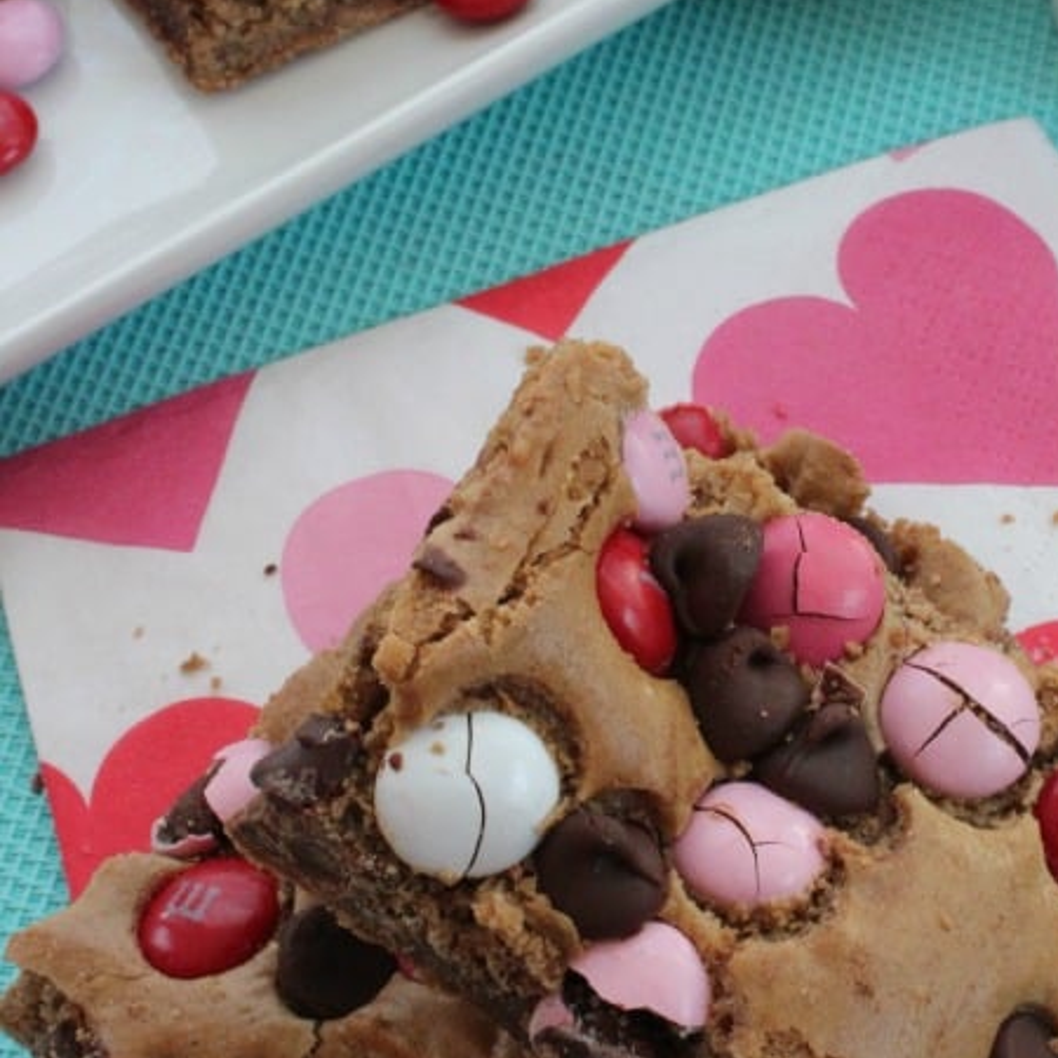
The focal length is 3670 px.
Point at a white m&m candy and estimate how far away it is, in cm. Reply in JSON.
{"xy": [466, 795], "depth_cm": 27.2}
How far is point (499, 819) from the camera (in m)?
0.273
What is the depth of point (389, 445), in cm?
34.3
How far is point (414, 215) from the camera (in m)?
0.367
